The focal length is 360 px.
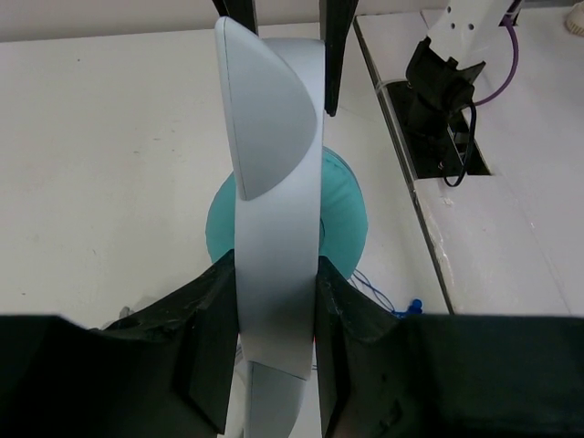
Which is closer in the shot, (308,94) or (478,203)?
(308,94)

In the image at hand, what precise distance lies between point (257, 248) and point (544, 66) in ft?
2.566

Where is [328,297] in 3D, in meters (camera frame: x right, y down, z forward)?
(0.010, 0.020, 0.098)

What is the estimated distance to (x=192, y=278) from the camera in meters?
0.455

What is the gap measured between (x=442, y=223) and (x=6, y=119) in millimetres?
691

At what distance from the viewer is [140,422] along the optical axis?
0.057 meters

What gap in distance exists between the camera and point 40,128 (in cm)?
56.3

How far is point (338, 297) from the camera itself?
97mm

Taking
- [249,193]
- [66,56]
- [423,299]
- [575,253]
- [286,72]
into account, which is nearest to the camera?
[286,72]

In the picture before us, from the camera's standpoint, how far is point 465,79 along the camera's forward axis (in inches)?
17.72

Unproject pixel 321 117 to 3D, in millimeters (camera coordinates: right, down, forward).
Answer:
(10, -36, 124)

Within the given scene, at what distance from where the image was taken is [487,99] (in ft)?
1.991

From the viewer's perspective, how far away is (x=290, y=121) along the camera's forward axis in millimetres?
111

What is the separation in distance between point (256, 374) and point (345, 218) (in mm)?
76

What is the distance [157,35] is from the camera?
2.214ft

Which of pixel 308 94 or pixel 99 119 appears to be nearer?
pixel 308 94

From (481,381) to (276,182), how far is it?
0.103 meters
